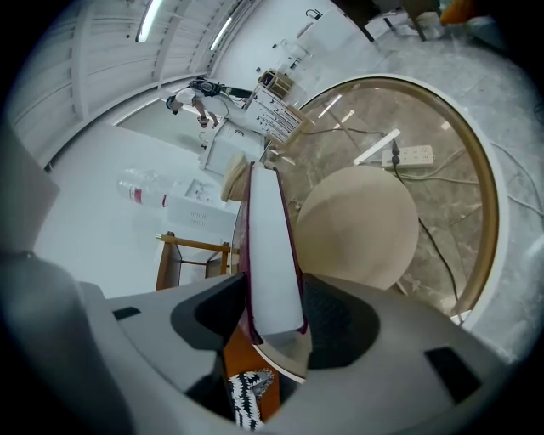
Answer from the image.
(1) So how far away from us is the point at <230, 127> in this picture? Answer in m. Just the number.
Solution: 1.37
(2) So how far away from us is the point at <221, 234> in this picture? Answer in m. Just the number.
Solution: 1.05
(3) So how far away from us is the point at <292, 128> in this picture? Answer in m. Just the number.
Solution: 0.28
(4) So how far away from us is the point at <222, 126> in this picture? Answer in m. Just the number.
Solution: 1.29
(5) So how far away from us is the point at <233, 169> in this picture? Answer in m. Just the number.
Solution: 0.31
